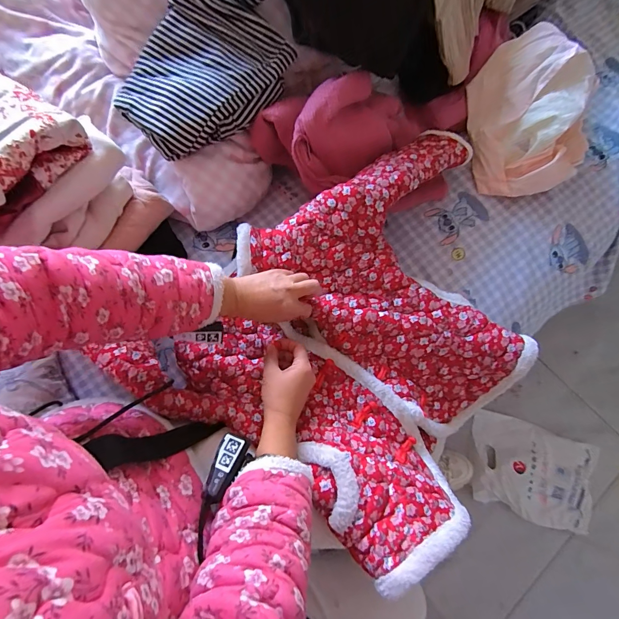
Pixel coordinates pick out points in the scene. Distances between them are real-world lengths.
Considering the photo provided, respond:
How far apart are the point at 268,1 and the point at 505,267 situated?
0.64 m

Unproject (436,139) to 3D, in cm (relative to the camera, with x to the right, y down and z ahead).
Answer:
(23.8, -31.8, 64.9)

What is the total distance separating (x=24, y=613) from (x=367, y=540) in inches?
13.63

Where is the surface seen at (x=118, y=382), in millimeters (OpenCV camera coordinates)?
(-251, 96, 455)

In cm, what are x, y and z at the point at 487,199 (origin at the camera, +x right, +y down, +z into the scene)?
(35.8, -22.0, 69.7)

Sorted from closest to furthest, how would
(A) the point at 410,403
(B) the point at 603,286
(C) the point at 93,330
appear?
(C) the point at 93,330, (A) the point at 410,403, (B) the point at 603,286

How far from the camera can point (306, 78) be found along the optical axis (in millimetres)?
662

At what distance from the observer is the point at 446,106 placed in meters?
0.73

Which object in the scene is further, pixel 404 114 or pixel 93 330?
pixel 404 114

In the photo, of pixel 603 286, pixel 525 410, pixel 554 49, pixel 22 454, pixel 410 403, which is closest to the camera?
pixel 22 454

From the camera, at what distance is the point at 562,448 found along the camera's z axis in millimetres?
1074

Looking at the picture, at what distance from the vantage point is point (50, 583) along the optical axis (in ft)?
0.55

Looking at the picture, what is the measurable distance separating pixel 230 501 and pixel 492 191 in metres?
0.70

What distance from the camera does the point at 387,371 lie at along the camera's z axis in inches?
22.14

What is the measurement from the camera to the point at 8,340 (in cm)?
28.0

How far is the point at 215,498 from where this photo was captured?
368 millimetres

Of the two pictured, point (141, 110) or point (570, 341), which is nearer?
point (141, 110)

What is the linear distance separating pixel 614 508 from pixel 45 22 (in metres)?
2.00

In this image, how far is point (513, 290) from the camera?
2.133 ft

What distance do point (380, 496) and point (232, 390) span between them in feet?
0.80

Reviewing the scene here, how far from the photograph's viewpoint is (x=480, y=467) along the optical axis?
100.7cm

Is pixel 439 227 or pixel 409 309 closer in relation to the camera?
pixel 409 309

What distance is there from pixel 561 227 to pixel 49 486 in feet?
2.79
